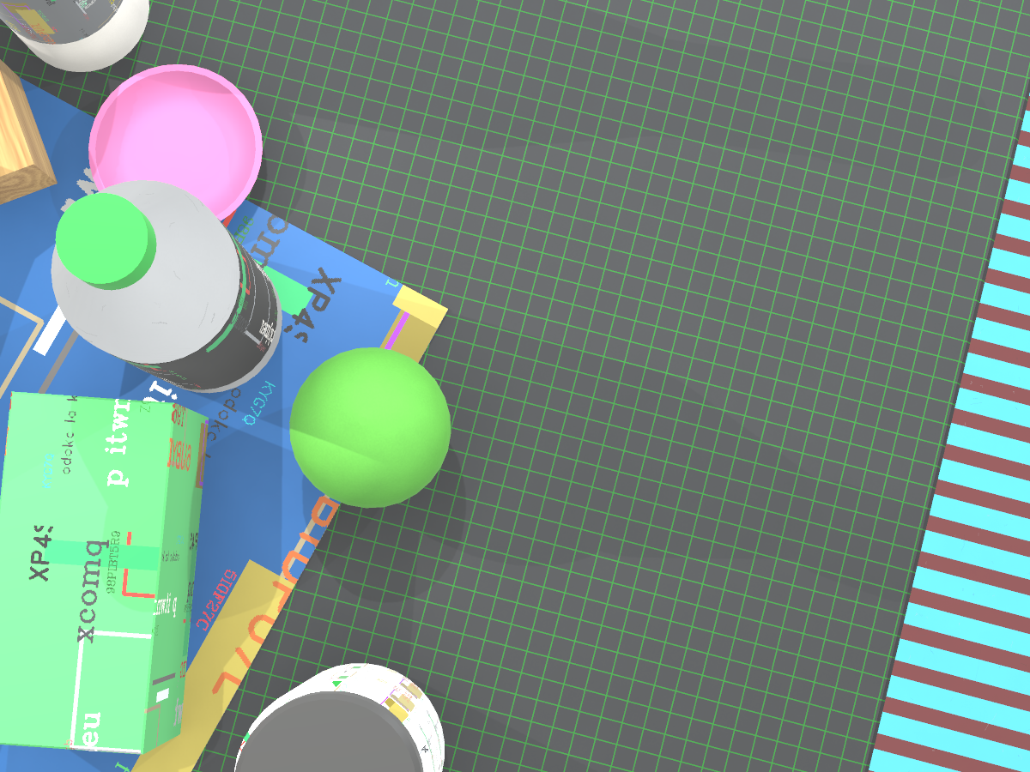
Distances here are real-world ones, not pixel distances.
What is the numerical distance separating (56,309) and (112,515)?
0.411ft

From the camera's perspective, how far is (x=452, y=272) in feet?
2.341

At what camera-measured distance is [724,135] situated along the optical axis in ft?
2.362

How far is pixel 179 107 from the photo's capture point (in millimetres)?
715

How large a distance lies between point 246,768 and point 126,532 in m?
0.112

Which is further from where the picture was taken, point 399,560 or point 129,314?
point 399,560

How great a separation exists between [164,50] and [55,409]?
0.185 m

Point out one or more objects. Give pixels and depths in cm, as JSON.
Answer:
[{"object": "ball", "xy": [370, 427], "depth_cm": 63.8}, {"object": "bowl", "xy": [178, 135], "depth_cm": 71.4}]

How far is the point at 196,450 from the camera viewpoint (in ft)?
2.237

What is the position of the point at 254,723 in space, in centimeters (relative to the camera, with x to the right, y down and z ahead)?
(-9.5, 12.4, 59.2)

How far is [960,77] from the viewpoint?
2.371 ft

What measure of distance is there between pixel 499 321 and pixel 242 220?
122 millimetres

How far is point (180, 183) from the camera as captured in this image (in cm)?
71.2

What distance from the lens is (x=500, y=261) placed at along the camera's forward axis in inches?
28.11

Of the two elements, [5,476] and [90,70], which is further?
[90,70]

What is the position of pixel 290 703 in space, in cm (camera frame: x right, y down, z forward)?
(-8.0, 11.3, 57.5)

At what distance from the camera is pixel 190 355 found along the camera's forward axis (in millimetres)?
599
